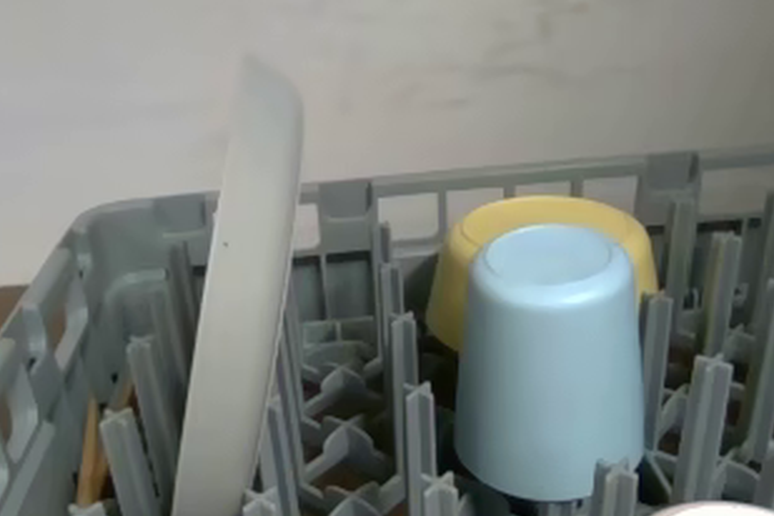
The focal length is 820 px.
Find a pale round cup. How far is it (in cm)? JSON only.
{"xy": [549, 364], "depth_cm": 27.8}
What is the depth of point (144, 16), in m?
0.543
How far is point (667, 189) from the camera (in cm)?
47.8
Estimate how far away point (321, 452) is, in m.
0.387
